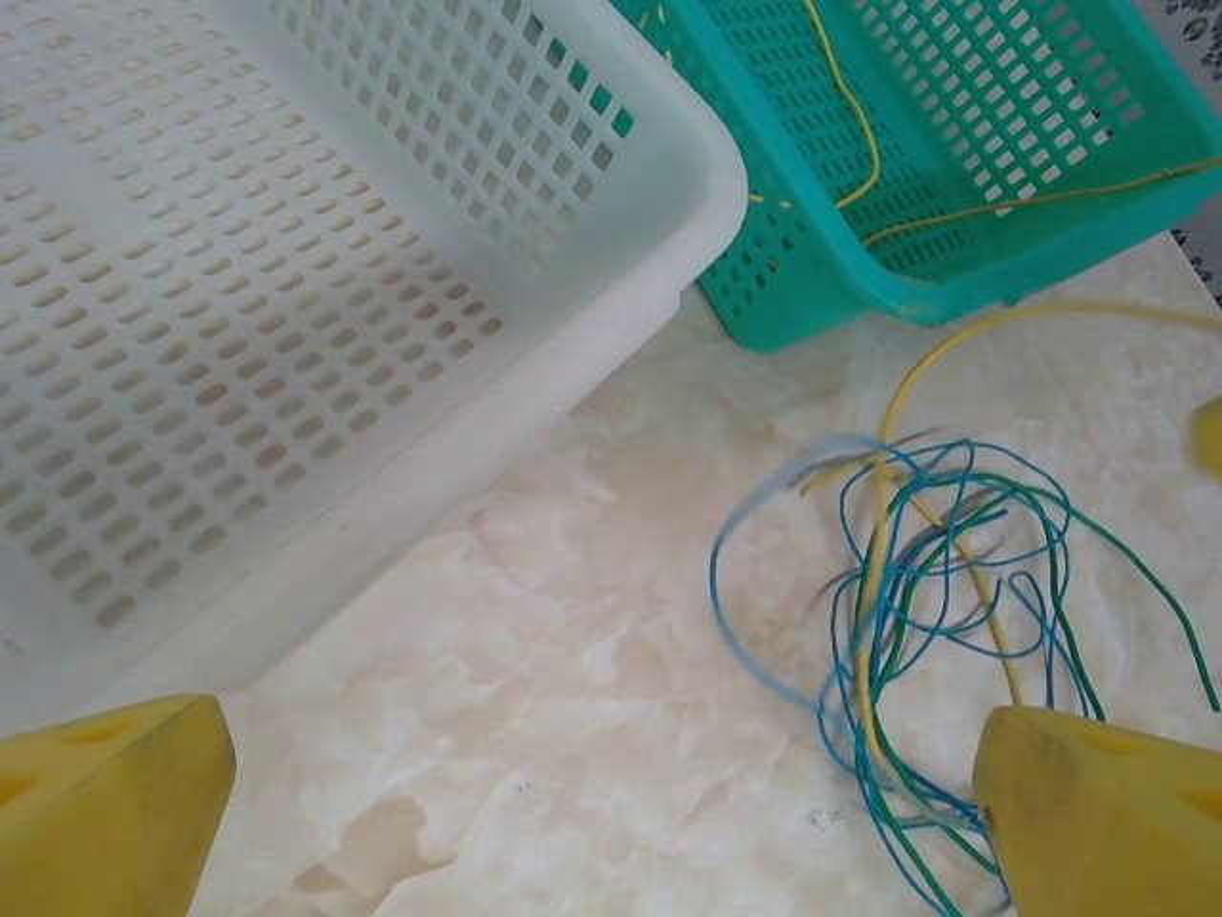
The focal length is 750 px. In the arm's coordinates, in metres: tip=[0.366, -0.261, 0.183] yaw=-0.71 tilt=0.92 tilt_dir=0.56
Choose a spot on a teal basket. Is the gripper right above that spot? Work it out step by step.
Teal basket: pixel (999, 100)
Spot straight below the gripper: (411, 768)
Error right in the picture ≈ 0.264 m
Error up in the picture ≈ 0.330 m
Picture right, in the arm's axes = (cos(yaw), sin(yaw)) = (cos(-0.71), sin(-0.71)) = (0.758, -0.652)
Picture up, in the arm's axes = (-sin(yaw), cos(yaw)) = (0.652, 0.758)
Move = error right * picture right + error up * picture up = 0.264 * (0.758, -0.652) + 0.330 * (0.652, 0.758) = (0.415, 0.078) m
Goal = tip + move = (0.366, -0.261) + (0.415, 0.078) = (0.781, -0.183) m
Length of the move = sqrt(0.415^2 + 0.078^2) = 0.422 m
Lined up (within 0.02 m)? 0.422 >= 0.02, so no
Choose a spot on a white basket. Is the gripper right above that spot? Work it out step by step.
White basket: pixel (329, 247)
Spot straight below the gripper: (411, 768)
Error right in the picture ≈ -0.050 m
Error up in the picture ≈ 0.180 m
Picture right, in the arm's axes = (cos(yaw), sin(yaw)) = (cos(-0.71), sin(-0.71)) = (0.758, -0.652)
Picture up, in the arm's axes = (-sin(yaw), cos(yaw)) = (0.652, 0.758)
Move = error right * picture right + error up * picture up = -0.050 * (0.758, -0.652) + 0.180 * (0.652, 0.758) = (0.079, 0.169) m
Goal = tip + move = (0.366, -0.261) + (0.079, 0.169) = (0.445, -0.092) m
Length of the move = sqrt(0.079^2 + 0.169^2) = 0.187 m
Lined up (within 0.02 m)? 0.187 >= 0.02, so no
